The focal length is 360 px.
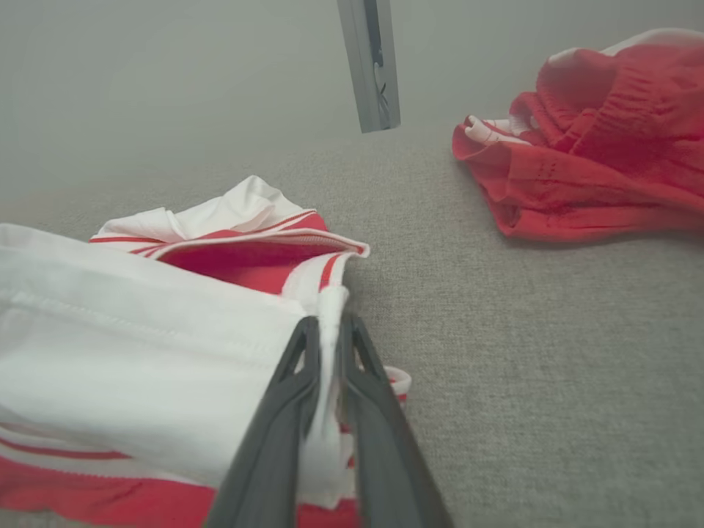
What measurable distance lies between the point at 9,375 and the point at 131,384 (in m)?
0.037

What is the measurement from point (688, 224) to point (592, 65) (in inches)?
3.28

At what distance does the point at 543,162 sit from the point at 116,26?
2.152 feet

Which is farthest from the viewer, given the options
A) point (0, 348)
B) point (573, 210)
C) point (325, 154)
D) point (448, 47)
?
point (448, 47)

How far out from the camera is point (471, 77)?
55.1cm

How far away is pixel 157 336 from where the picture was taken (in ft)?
0.346

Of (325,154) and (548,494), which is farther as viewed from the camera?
(325,154)

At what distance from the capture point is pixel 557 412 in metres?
0.118

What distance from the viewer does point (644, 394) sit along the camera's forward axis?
11.8 cm

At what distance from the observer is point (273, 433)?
6.1 centimetres

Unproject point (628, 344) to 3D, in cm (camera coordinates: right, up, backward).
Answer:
(9.4, -2.7, -13.0)

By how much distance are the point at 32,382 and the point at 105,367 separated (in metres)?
0.021

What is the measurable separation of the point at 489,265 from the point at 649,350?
0.063m

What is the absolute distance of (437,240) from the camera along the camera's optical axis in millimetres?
186

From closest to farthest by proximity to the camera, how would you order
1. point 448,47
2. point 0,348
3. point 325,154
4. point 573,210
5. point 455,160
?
1. point 0,348
2. point 573,210
3. point 455,160
4. point 325,154
5. point 448,47

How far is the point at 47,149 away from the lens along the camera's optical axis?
0.677m

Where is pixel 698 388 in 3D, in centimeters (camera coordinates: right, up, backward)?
(10.6, -3.8, -11.6)

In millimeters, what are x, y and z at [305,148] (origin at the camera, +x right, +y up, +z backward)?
(-42, 104, -326)

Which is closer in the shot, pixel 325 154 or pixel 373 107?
pixel 325 154

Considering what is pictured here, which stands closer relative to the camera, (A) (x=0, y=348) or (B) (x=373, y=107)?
(A) (x=0, y=348)

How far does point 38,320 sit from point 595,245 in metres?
0.210

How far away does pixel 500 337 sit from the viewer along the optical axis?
0.140 metres

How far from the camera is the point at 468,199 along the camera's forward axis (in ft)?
0.683
